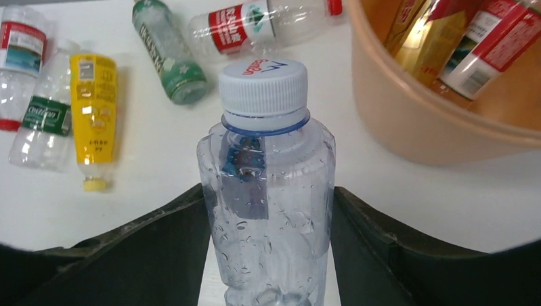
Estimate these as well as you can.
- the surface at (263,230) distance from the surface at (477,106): 15 inches
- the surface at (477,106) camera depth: 15 inches
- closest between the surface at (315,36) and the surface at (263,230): The surface at (263,230)
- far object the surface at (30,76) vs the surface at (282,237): The surface at (30,76)
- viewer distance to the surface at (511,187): 14 inches
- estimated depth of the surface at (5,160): 21 inches
